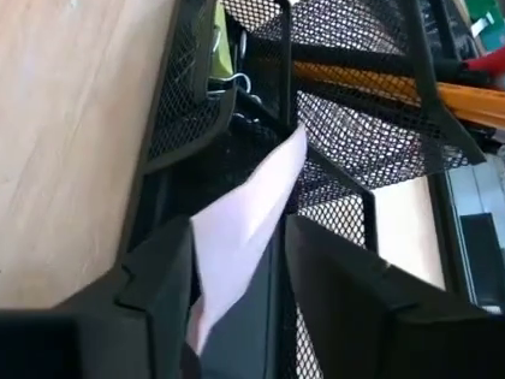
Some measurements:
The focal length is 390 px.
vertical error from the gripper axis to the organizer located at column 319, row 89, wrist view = 0.9 inches up
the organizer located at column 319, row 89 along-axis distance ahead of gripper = 3.6 inches
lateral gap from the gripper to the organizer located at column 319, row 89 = 1.8 inches to the right
